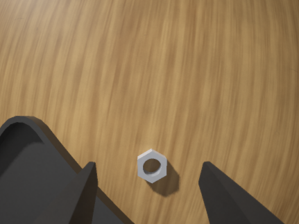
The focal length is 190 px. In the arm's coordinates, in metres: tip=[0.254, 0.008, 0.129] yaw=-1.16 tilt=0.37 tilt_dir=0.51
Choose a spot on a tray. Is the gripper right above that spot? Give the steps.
Tray: at (24, 193)
Going straight down, the gripper lands at: (146, 154)
Offset right in the image ≈ -0.136 m
Offset up in the image ≈ -0.053 m
Image right, in the arm's axes = (cos(yaw), sin(yaw)) = (cos(-1.16), sin(-1.16)) = (0.399, -0.917)
Image up, in the arm's axes = (-sin(yaw), cos(yaw)) = (0.917, 0.399)
Move = offset right × image right + offset up × image up = -0.136 × (0.399, -0.917) + (-0.053) × (0.917, 0.399) = (-0.103, 0.104) m
Target = tip + move = (0.254, 0.008) + (-0.103, 0.104) = (0.151, 0.112) m
Length of the move = √((-0.103)² + 0.104²) = 0.146 m
Lined up (within 0.02 m)? 0.146 ≥ 0.02, so no
